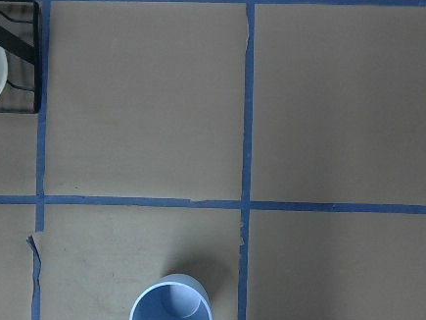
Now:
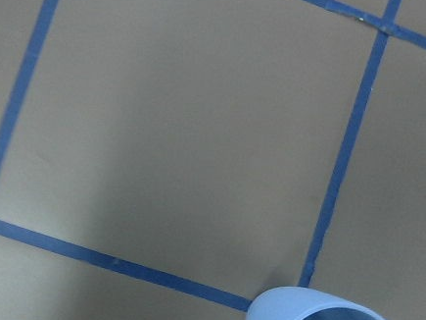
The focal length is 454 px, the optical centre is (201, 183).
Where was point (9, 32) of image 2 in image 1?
[230, 90]
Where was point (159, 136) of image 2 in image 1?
[337, 122]
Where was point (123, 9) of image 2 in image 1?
[291, 52]
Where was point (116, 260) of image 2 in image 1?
[334, 205]
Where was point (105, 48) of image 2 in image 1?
[287, 80]
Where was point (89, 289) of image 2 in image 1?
[323, 226]
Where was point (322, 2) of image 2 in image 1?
[415, 2]
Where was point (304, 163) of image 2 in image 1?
out of view
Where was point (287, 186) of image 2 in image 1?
out of view
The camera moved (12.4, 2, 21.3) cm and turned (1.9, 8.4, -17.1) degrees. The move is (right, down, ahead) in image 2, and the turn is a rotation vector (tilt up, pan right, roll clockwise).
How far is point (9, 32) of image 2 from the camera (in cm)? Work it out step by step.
Match in image 1: (230, 90)
Lens distortion: small
With the camera's turn undone = (230, 90) rotated by (-1.9, -8.4, 17.1) degrees = (188, 108)
Shift in x = 188 - 9 = 179 px
Pixels from centre = 188 - 201 = -13 px
Depth = (focal length × move right - pixels from centre × move ahead) / shift = (454 × 12.4 - (-13) × 21.3) / 179 = (5629.6 - (-276.9)) / 179 = 5906.5 / 179 = 33.0 cm
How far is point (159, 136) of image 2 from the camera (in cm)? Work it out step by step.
Match in image 1: (337, 122)
Lens distortion: small
With the camera's turn undone = (337, 122) rotated by (-1.9, -8.4, 17.1) degrees = (277, 170)
Shift in x = 277 - 159 = 118 px
Pixels from centre = 277 - 201 = 76 px
Depth = (focal length × move right - pixels from centre × move ahead) / shift = (454 × 12.4 - 76 × 21.3) / 118 = (5629.6 - 1618.8) / 118 = 4010.8 / 118 = 34.0 cm
